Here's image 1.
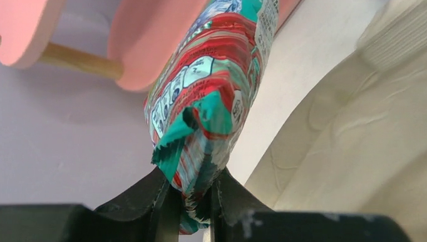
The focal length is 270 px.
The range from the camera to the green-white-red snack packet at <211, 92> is 6.9 centimetres.
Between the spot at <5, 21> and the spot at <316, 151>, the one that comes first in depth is the spot at <316, 151>.
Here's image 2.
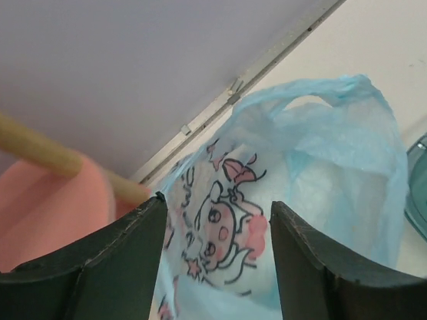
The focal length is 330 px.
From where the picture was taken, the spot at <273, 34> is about 58.8 centimetres away.
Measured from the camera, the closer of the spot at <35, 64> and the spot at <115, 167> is the spot at <35, 64>.
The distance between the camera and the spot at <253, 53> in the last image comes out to 58.8 centimetres.
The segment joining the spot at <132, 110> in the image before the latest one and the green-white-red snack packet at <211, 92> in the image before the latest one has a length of 48.7 centimetres.
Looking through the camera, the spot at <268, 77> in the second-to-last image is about 50.1 centimetres away.
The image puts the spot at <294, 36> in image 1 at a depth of 47.7 centimetres.
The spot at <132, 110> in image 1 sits 52.9 centimetres from the camera.
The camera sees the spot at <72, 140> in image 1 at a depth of 40.4 centimetres.
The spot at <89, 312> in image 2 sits 7.3 centimetres from the camera.
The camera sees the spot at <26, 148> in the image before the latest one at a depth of 34.8 centimetres.
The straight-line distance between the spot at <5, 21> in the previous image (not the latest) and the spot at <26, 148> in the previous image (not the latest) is 15.8 centimetres.
